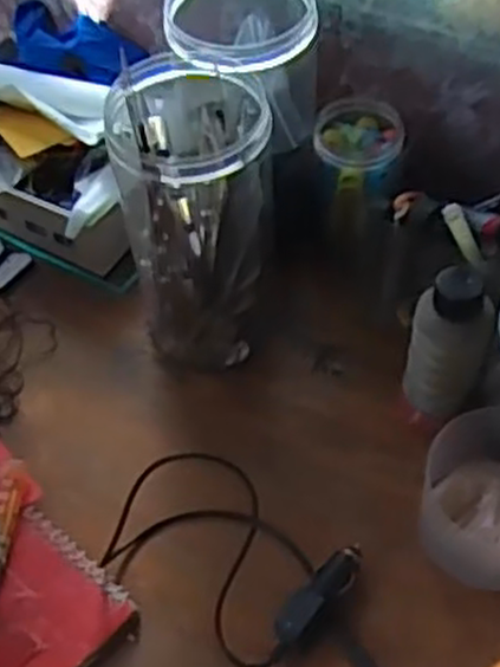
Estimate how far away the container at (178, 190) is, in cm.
62.7
